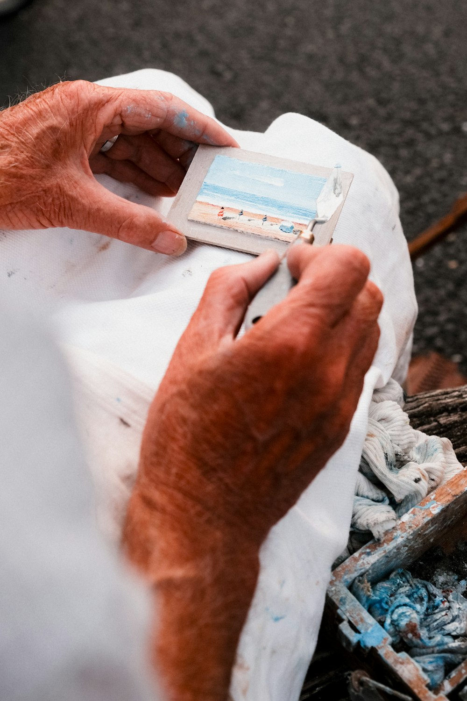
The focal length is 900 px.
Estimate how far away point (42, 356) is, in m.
0.435
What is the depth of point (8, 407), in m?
0.420
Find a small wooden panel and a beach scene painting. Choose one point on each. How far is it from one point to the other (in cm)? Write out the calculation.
Small wooden panel: at (234, 235), depth ≈ 49.3 cm
Beach scene painting: at (256, 198), depth ≈ 50.2 cm
Gap across the image ≈ 2.5 cm
Depth gap = 50.2 - 49.3 = 0.9 cm
Total distance = √(gap across the image² + depth gap²) = √(2.5² + 0.9²) = 2.7 cm
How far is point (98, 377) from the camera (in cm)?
43.0
